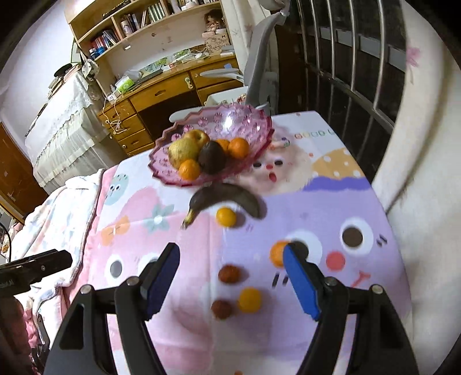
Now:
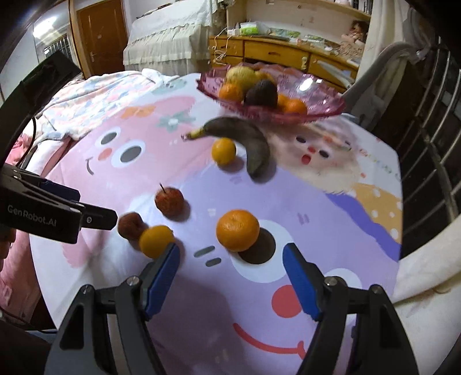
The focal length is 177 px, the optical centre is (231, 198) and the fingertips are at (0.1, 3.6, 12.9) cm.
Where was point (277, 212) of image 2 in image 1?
[290, 225]
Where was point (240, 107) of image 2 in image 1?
[209, 178]
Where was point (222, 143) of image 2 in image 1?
[221, 212]
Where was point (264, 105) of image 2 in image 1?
[226, 166]
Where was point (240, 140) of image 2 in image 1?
[226, 199]
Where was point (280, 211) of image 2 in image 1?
[290, 222]
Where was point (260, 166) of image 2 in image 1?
[258, 208]
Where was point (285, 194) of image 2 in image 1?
[283, 211]
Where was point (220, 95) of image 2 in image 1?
[183, 177]
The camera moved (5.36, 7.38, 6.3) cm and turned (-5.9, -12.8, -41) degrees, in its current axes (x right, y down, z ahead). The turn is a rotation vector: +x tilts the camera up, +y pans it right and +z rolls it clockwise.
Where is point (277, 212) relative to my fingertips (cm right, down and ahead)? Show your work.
In image 1: (290, 225)
Lens distortion: too large to triangulate
Estimated depth ≈ 19.2 cm
Right of the camera ≈ 5.2 cm
Down from the camera ≈ 1.6 cm
From the fingertips = (right, down, depth) - fingertips = (5.2, 1.6, 19.2) - (0.1, 3.6, 12.9) = (5.1, -2.0, 6.3) cm
Is that point where the fingertips would close? no
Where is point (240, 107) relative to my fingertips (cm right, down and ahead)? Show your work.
In image 1: (209, 178)
Lens distortion: too large to triangulate
Estimated depth ≈ 19.7 cm
Right of the camera ≈ 1.1 cm
Down from the camera ≈ -11.3 cm
From the fingertips = (right, down, depth) - fingertips = (1.1, -11.3, 19.7) - (0.1, 3.6, 12.9) = (1.0, -14.9, 6.8) cm
Is that point where the fingertips would close? no
